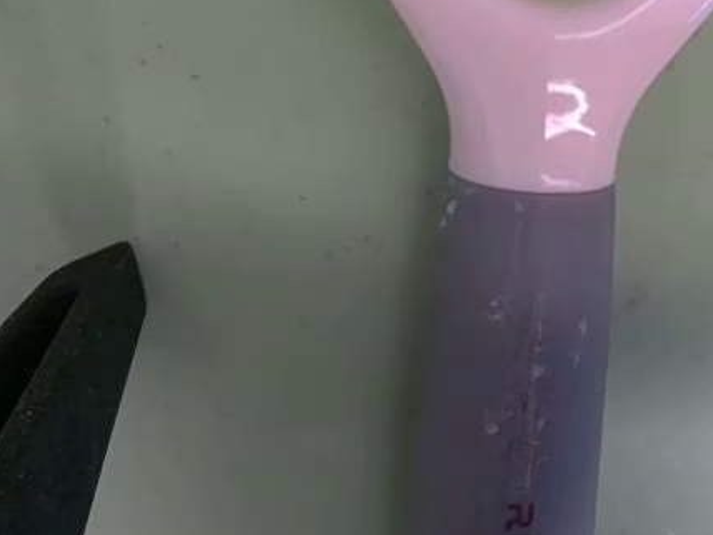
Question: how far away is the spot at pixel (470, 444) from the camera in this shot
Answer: 131mm.

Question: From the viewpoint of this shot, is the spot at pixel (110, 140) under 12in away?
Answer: Yes.

